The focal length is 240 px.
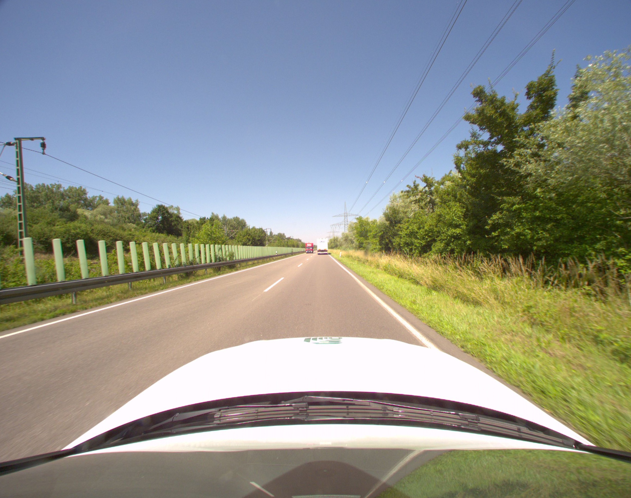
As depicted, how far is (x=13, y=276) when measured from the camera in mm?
7724

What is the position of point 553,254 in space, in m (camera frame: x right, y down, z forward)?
(7.65, 0.24, 7.72)

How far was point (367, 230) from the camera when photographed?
40.8 m

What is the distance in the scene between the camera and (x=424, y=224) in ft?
51.6

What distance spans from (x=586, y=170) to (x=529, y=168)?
1184 millimetres

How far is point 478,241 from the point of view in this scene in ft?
35.6

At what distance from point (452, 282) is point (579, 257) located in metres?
3.39

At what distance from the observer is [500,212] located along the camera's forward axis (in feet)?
31.3

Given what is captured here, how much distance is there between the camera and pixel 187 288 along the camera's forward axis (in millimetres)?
9604

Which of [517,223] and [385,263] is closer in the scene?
[517,223]

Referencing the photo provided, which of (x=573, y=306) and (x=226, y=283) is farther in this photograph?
(x=226, y=283)

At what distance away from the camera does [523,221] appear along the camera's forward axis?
325 inches

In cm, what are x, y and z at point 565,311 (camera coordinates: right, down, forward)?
(438, 112, 421)

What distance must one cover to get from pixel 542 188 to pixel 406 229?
1107cm

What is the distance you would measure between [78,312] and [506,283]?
1088cm

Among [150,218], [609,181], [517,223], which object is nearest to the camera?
[609,181]

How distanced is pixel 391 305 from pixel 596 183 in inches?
230

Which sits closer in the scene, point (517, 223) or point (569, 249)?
point (569, 249)

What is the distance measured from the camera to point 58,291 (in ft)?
20.6

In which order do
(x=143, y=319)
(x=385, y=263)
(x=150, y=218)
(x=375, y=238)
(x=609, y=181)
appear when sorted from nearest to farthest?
(x=143, y=319), (x=609, y=181), (x=385, y=263), (x=375, y=238), (x=150, y=218)

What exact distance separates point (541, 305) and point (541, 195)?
4.91 m

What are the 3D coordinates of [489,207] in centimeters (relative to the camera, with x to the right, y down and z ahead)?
(722, -171, 1007)

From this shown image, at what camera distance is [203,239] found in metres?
20.6
